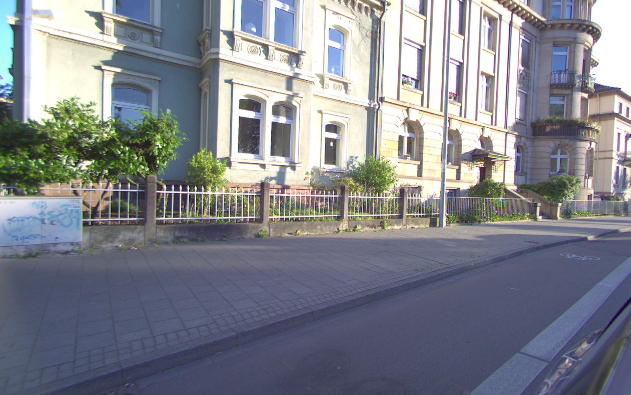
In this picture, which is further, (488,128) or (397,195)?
(488,128)

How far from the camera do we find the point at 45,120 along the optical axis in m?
5.23

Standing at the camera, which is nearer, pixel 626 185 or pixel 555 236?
pixel 555 236

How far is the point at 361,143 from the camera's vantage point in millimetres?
14866

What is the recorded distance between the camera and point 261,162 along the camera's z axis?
10.7m

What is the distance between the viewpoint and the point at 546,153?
23926mm

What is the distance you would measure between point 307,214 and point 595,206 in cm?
2248

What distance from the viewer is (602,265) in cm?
700

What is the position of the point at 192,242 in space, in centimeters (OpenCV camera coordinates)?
(-256, 101, 706)

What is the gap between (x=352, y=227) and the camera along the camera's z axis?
9739 millimetres

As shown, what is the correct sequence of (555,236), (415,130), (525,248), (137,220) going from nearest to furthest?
(137,220)
(525,248)
(555,236)
(415,130)

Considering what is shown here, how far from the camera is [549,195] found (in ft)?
69.8

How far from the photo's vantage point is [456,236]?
9608mm

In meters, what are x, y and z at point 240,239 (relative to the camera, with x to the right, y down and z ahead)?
(-1.64, 1.02, 7.54)

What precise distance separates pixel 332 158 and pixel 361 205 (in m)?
7.75

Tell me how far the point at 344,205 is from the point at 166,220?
4.83m

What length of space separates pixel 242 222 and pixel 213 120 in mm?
3667

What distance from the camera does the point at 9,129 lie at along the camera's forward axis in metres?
5.43

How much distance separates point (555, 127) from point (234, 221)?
84.3 ft

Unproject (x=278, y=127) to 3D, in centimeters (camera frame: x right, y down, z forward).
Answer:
(-158, -311, 1587)

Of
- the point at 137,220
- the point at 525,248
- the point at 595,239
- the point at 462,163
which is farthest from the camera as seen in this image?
the point at 462,163

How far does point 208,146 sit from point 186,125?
51.1 inches

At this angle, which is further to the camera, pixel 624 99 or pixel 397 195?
pixel 624 99
